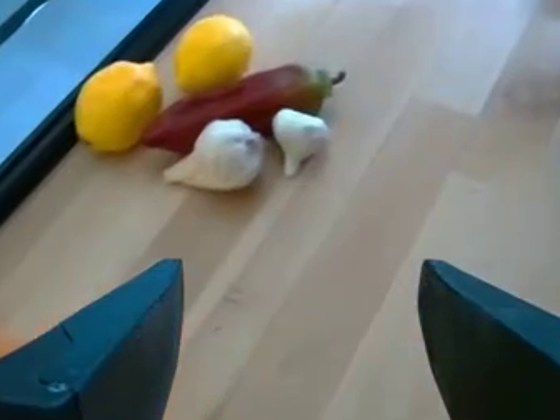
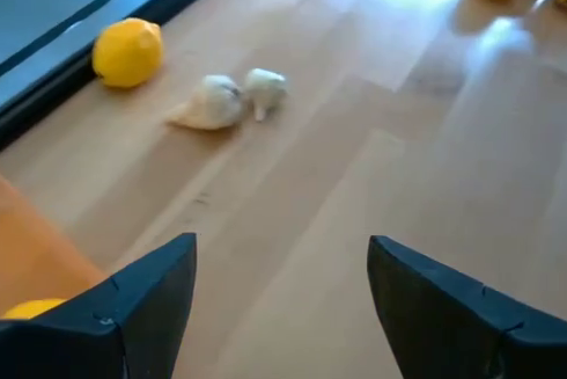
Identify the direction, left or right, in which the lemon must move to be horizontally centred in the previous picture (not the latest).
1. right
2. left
1
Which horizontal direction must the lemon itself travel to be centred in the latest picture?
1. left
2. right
2
